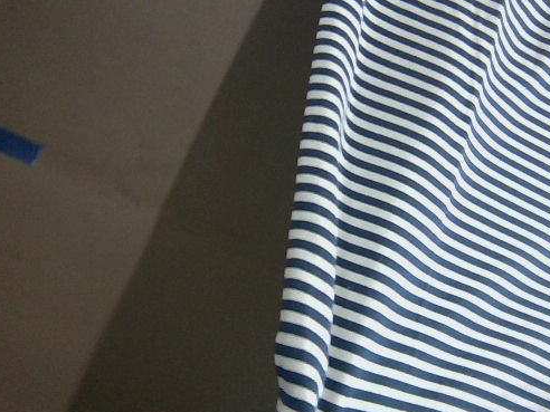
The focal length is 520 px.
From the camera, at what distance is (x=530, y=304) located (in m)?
0.246

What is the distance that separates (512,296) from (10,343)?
0.727 feet

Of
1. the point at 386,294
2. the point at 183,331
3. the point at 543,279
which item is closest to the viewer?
the point at 386,294

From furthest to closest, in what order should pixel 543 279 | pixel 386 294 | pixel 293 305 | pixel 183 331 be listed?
pixel 543 279 → pixel 183 331 → pixel 386 294 → pixel 293 305

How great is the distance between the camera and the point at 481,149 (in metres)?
0.246

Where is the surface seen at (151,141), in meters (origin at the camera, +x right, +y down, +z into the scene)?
(-0.054, -0.028, 0.223)

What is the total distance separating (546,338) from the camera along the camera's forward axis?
0.802 feet

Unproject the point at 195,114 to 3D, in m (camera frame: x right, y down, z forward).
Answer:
(-0.035, -0.040, 0.226)

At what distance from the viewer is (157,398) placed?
22.8cm

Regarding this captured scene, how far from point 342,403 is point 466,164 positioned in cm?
12.0

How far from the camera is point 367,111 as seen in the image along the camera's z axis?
8.86 inches

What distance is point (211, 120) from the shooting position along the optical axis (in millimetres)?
227

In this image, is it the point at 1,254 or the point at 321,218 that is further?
the point at 1,254

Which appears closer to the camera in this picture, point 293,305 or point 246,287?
point 293,305

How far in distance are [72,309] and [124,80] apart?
0.101 metres

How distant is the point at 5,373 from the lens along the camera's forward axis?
216 millimetres

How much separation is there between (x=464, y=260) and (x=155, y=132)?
0.148m

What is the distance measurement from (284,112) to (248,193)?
40mm

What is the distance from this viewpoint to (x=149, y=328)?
22.7cm

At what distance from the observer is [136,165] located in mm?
223

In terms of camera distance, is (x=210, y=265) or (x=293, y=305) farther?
(x=210, y=265)

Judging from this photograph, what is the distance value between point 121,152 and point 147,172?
0.014 metres

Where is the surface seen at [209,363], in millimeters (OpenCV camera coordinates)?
(-29, 70, 231)
